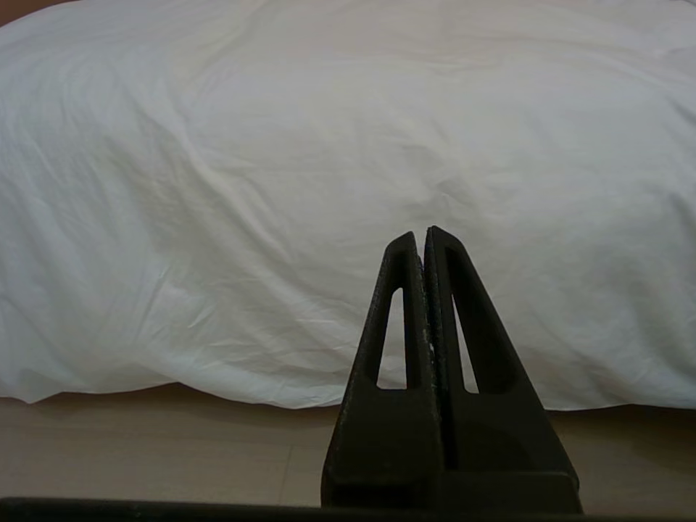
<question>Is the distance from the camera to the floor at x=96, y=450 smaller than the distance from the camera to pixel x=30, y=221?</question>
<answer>No</answer>
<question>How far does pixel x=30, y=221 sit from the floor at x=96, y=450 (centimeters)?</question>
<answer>44.1 cm</answer>
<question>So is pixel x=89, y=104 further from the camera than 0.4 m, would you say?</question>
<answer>Yes</answer>
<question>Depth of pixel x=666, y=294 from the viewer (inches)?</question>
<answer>20.3 in</answer>
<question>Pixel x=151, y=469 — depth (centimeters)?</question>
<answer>80.4 cm</answer>
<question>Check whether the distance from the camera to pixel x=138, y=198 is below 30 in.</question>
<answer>Yes</answer>
